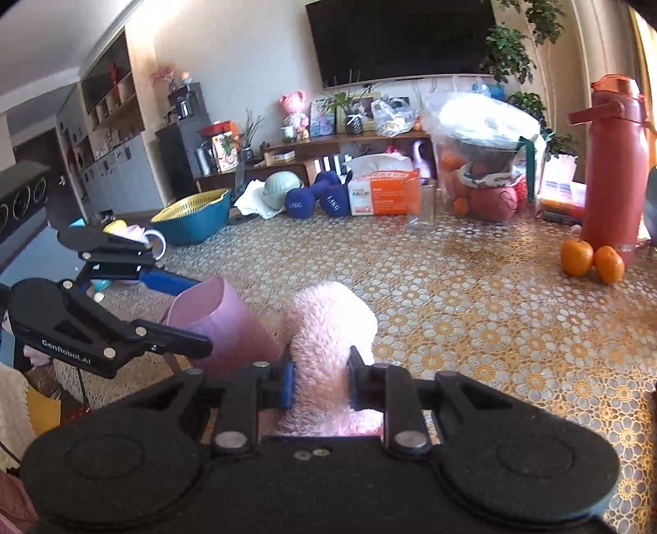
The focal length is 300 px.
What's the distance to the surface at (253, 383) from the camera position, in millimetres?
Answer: 82 millimetres.
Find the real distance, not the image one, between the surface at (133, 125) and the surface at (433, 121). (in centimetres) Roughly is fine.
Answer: 361 centimetres.
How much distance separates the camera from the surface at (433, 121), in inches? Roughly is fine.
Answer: 17 inches.
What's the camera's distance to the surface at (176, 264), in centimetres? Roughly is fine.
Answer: 55 centimetres.
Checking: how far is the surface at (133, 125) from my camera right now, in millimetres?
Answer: 2702 millimetres.
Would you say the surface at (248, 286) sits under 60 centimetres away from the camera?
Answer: Yes.
